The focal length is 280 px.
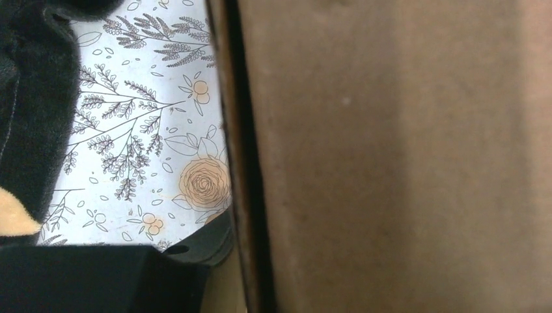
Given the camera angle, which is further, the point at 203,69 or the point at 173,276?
the point at 203,69

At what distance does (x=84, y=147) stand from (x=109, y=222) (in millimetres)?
60

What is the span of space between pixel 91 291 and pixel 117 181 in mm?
206

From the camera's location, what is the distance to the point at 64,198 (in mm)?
210

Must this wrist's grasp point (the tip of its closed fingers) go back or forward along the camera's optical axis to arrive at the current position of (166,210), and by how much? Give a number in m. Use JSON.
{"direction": "forward", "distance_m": 0.065}

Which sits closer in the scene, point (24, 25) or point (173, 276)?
point (173, 276)

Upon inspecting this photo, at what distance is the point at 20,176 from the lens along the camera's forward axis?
0.202 metres

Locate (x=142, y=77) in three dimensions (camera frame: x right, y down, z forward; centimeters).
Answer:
(-10.0, -6.0, 20.5)

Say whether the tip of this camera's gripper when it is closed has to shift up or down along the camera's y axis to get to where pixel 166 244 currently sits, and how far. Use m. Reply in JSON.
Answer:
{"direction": "down", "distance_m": 0.047}

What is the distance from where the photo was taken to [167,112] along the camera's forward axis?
8.19 inches

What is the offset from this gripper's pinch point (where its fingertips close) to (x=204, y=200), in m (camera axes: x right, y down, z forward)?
(-0.054, 0.013, 0.065)

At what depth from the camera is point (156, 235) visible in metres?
0.215

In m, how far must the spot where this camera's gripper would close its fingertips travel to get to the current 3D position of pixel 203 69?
0.115

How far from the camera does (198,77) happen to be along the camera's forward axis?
207 mm

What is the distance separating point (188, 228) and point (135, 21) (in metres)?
0.158

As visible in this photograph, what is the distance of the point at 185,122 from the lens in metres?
0.209

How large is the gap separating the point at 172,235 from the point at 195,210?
1.06 inches

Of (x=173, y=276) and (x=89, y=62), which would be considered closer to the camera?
(x=173, y=276)

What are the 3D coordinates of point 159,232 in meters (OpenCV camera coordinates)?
(-0.091, 0.056, 0.215)

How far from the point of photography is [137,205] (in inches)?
8.38

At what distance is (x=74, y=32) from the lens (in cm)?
20.0

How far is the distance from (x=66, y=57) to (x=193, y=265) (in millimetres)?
224

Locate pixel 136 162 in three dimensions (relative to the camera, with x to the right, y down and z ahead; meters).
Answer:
(-0.106, 0.002, 0.210)

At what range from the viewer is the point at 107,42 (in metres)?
0.202

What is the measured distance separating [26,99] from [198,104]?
12.0 centimetres
